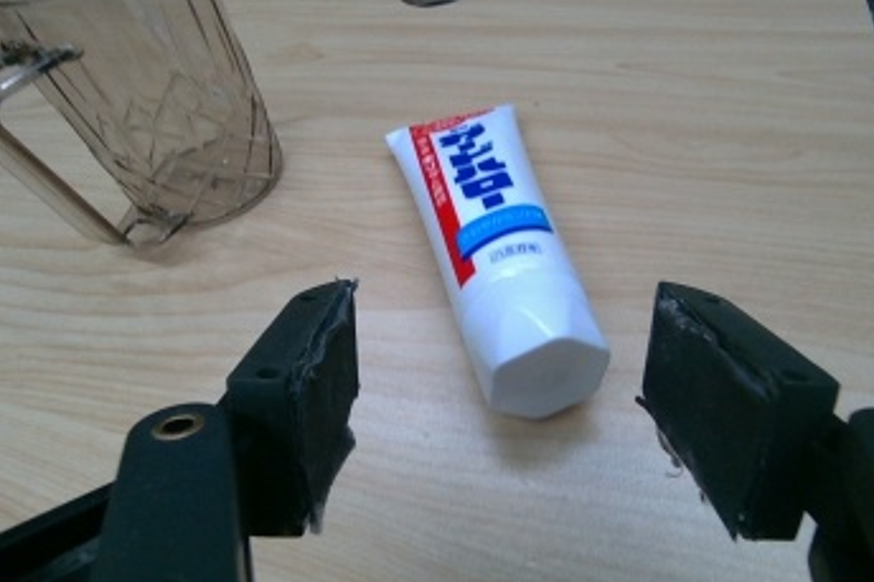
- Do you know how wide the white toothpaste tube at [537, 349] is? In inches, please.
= 1.5
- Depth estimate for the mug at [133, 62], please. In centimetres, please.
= 18.5
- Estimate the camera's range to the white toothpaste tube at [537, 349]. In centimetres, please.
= 14.2
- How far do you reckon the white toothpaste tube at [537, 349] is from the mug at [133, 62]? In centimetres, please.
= 16.5
